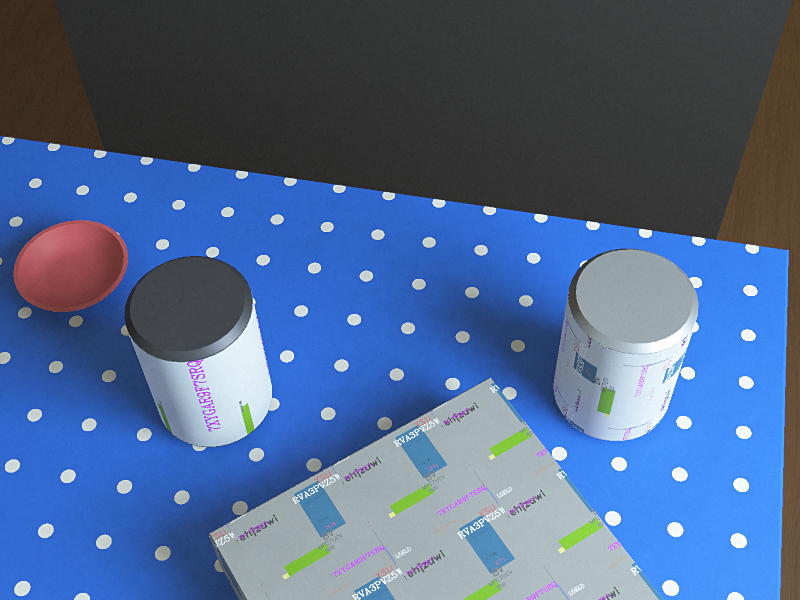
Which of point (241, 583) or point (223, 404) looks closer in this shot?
point (241, 583)

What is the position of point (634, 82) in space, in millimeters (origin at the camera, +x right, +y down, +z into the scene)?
(234, -217, 1173)

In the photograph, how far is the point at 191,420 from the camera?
71.5 centimetres

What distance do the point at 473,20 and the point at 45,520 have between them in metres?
0.660

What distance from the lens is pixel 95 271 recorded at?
0.824m

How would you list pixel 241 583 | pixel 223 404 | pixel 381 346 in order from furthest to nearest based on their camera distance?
pixel 381 346, pixel 223 404, pixel 241 583

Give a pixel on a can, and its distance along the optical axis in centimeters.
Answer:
(623,342), 65.5 centimeters

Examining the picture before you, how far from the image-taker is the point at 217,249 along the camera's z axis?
838mm

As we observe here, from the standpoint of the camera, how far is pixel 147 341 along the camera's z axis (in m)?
0.662

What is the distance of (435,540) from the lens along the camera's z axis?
2.150 ft

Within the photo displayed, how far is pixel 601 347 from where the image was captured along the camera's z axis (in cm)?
66.1

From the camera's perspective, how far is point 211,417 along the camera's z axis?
0.712 meters

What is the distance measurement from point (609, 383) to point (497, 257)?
17.2cm

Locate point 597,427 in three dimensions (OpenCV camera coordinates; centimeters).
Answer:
(12.2, 7.9, 72.9)

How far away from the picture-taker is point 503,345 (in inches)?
30.95

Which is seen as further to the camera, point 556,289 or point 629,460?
point 556,289

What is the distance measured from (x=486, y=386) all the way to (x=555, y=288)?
0.129 metres

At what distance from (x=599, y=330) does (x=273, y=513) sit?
21.1cm
